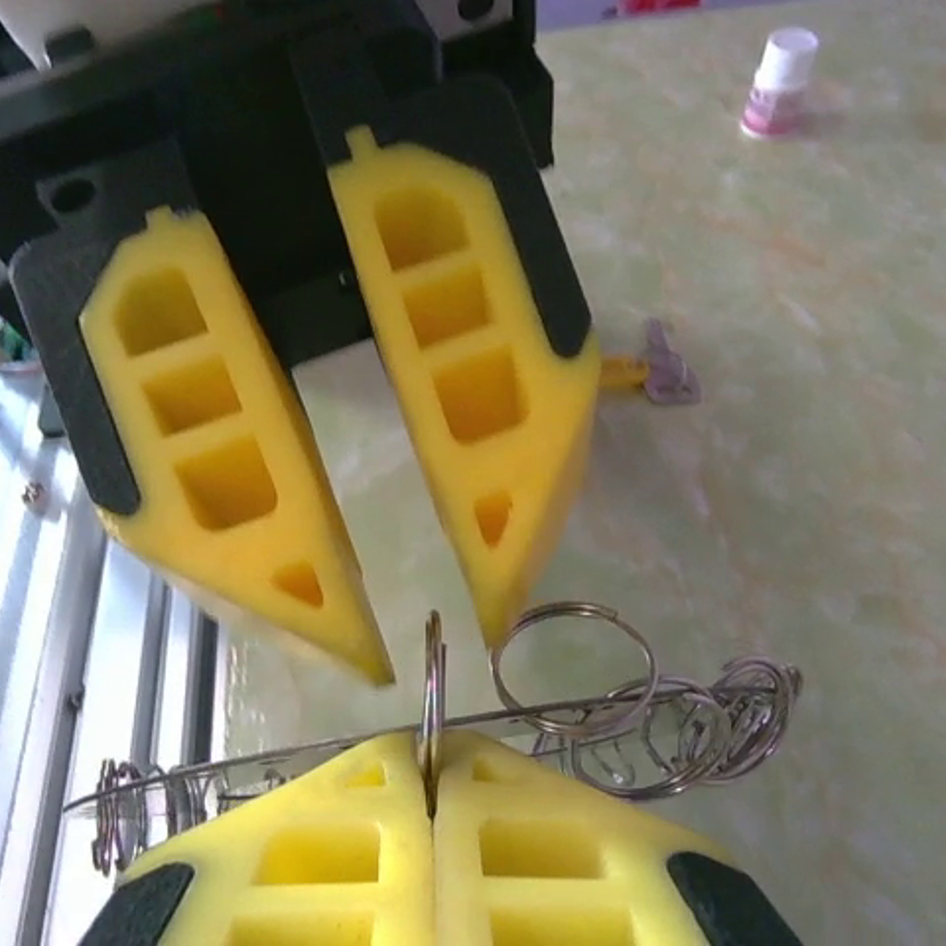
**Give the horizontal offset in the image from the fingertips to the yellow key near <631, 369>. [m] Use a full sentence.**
The left/right displacement of the yellow key near <631, 369> relative to the tool tip is 0.096 m right.

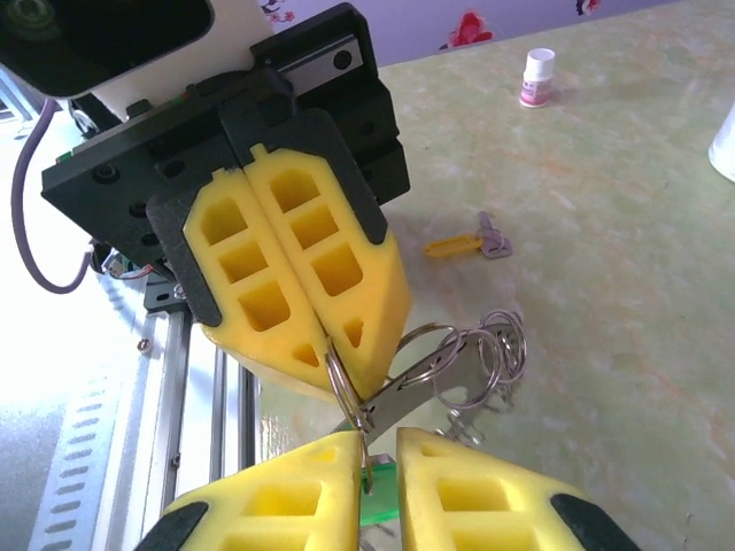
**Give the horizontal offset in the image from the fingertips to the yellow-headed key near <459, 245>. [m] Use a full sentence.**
The left/right displacement of the yellow-headed key near <459, 245> relative to the tool tip is 0.070 m right.

